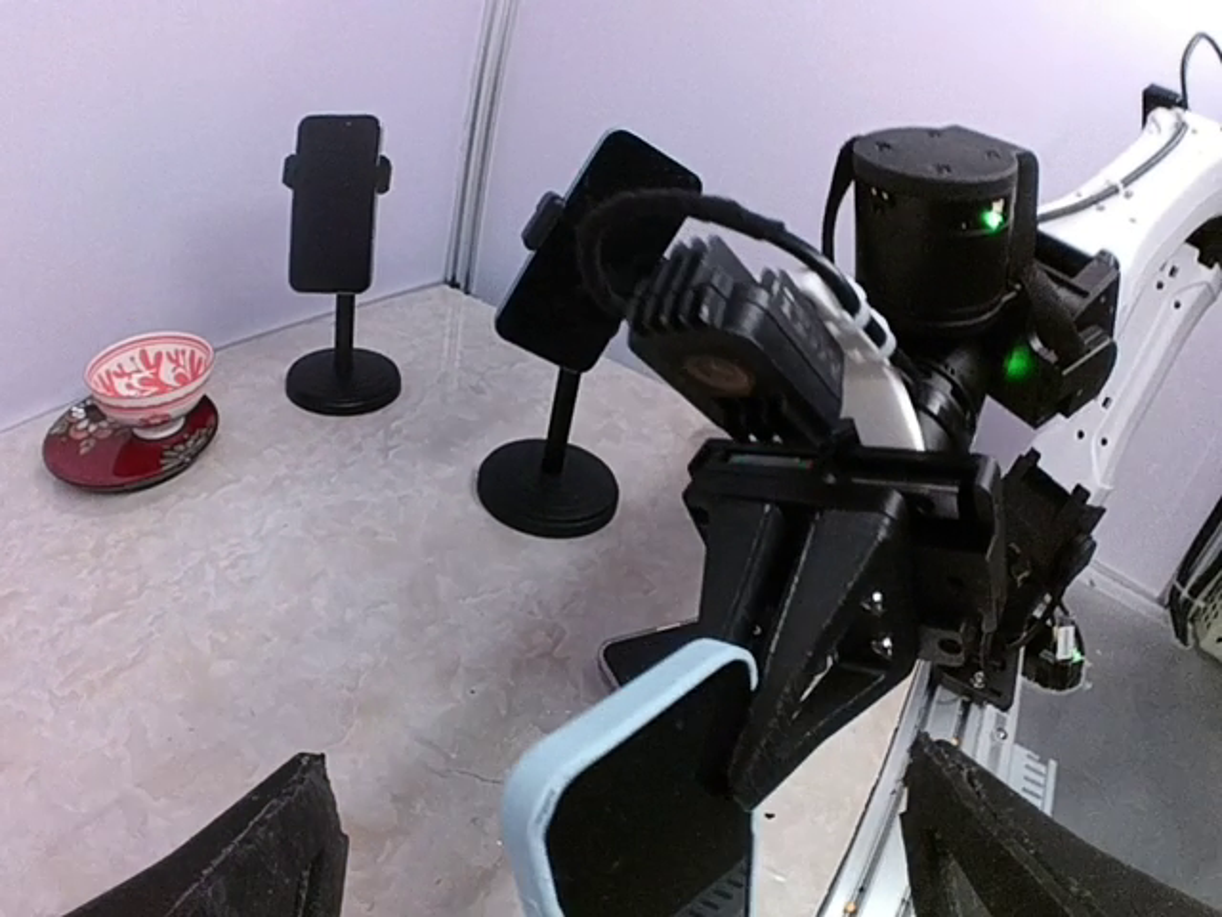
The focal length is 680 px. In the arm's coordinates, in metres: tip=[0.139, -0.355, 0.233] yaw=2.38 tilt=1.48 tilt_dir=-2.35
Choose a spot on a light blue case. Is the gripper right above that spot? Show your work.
Light blue case: pixel (545, 772)
Spot straight below the gripper: (577, 888)
Error right in the picture ≈ -0.010 m
Error up in the picture ≈ 0.014 m
Picture right, in the arm's axes = (cos(yaw), sin(yaw)) = (cos(2.38), sin(2.38)) = (-0.724, 0.690)
Picture up, in the arm's axes = (-sin(yaw), cos(yaw)) = (-0.690, -0.724)
Move = error right * picture right + error up * picture up = -0.010 * (-0.724, 0.690) + 0.014 * (-0.690, -0.724) = (-0.002, -0.017) m
Target = tip + move = (0.139, -0.355) + (-0.002, -0.017) = (0.137, -0.372) m
Distance to move = sqrt((-0.002)^2 + (-0.017)^2) = 0.017 m
Lined up (within 0.02 m)? 0.017 < 0.02, so yes
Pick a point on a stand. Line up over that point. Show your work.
Stand: pixel (545, 488)
Spot straight below the gripper: (577, 888)
Error right in the picture ≈ -0.010 m
Error up in the picture ≈ 0.377 m
Picture right, in the arm's axes = (cos(yaw), sin(yaw)) = (cos(2.38), sin(2.38)) = (-0.724, 0.690)
Picture up, in the arm's axes = (-sin(yaw), cos(yaw)) = (-0.690, -0.724)
Move = error right * picture right + error up * picture up = -0.010 * (-0.724, 0.690) + 0.377 * (-0.690, -0.724) = (-0.253, -0.280) m
Target = tip + move = (0.139, -0.355) + (-0.253, -0.280) = (-0.114, -0.635) m
Distance to move = sqrt((-0.253)^2 + (-0.280)^2) = 0.377 m
Lined up before the move (within 0.02 m)? 0.377 >= 0.02, so no
